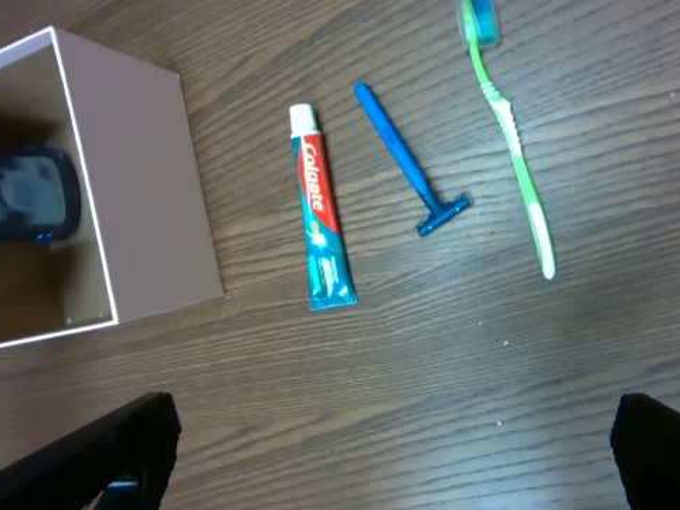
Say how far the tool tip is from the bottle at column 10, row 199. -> approximately 15.7 in
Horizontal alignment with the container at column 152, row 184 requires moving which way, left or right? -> left
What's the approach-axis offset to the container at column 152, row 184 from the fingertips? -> approximately 9.5 in
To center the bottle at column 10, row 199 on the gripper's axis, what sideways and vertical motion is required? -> left: 11.6 in and down: 1.5 in
